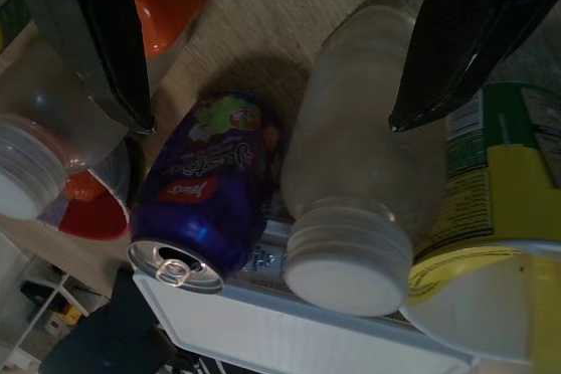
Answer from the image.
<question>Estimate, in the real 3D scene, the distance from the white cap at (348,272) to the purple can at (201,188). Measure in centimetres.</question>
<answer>8.6cm</answer>
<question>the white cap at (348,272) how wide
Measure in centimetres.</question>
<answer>3.6cm</answer>
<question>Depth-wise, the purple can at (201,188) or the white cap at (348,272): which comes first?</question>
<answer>the white cap</answer>
